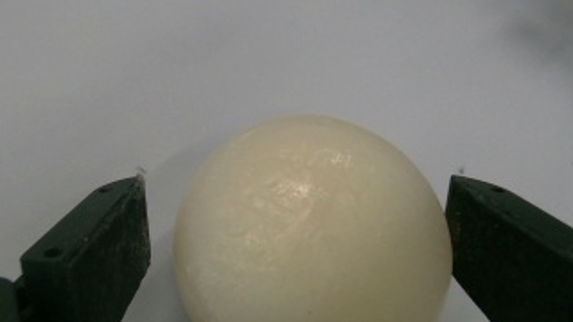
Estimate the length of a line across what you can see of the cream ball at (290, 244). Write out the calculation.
True size ≈ 6.3 cm
Edge pixels: (187, 193), (436, 317)
Size in pixels = √((436 - 187)² + (317 - 193)²) = 278 px
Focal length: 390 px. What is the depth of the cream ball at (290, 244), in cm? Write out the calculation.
Depth = focal length × true size / size in pixels = 390 × 6.3 / 278 = 8.8 cm
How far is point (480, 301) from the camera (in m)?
0.082
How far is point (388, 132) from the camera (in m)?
0.140
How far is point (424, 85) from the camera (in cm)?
15.0
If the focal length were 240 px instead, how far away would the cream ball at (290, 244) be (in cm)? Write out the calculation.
Depth = focal length × true size / size in pixels = 240 × 6.3 / 278 = 5.4 cm
